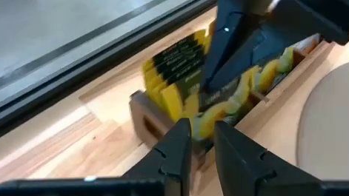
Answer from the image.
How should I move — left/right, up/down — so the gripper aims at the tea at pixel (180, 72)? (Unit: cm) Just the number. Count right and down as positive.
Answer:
-1.3, -0.7
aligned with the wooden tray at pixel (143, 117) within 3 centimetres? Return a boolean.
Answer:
false
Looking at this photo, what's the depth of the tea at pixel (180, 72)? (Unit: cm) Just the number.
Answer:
17.2
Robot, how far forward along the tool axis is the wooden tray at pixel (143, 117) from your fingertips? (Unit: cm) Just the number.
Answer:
6.4
